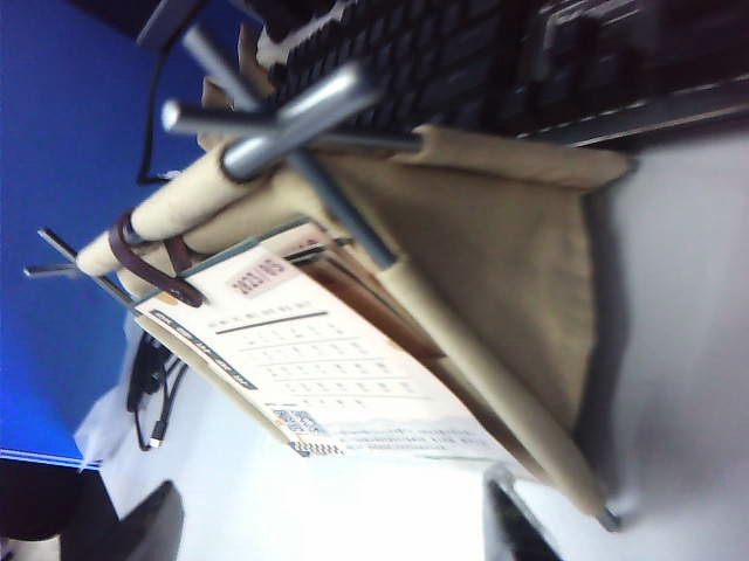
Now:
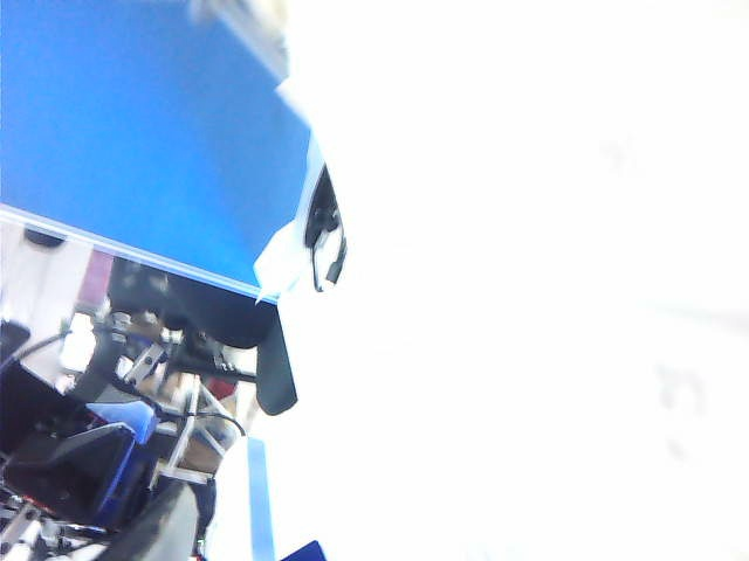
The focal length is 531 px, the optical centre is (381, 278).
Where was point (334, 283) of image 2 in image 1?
[160, 441]
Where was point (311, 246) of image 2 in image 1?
[134, 409]
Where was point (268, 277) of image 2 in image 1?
[89, 447]
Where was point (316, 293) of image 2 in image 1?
[143, 452]
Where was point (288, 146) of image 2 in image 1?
[103, 321]
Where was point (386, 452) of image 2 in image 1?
out of view
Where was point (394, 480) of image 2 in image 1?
out of view
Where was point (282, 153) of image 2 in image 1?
[98, 328]
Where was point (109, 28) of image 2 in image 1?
out of view
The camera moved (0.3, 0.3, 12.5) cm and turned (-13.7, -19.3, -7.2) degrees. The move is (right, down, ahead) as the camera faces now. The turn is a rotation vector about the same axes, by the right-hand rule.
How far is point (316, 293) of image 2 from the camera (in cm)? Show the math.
In image 1: (143, 452)
Lens distortion: small
Corrected for the turn = (143, 452) rotated by (13.7, 19.3, 7.2) degrees = (332, 293)
Parallax in x = 332 - 316 = 16 px
Pixels from centre = 332 - 381 = -49 px
Depth = (focal length * move right - pixels from centre * move ahead) / parallax = (531 * 0.3 - (-49) * 12.5) / 16 = (159.3 - (-612.5)) / 16 = 771.8 / 16 = 48.2 cm
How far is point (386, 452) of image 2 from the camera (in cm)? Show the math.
In image 1: out of view, so can't triangulate
Depth by eye ~ 27.3 cm
